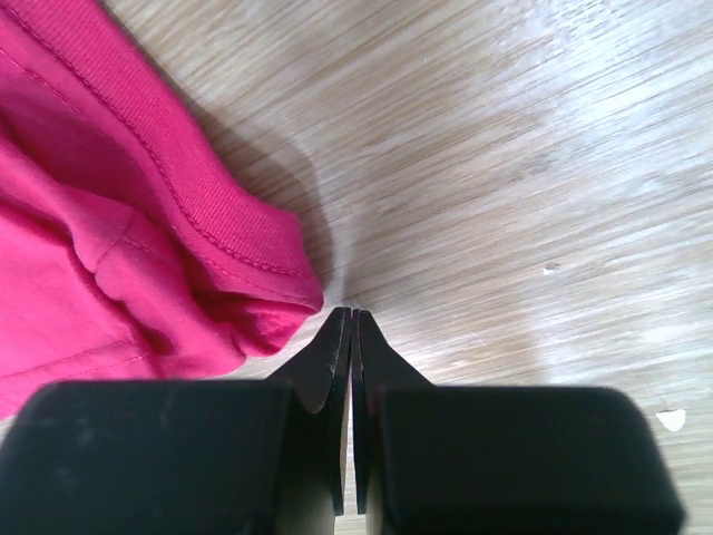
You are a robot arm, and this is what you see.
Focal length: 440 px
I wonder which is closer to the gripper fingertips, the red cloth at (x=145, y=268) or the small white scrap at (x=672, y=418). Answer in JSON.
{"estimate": "red cloth"}
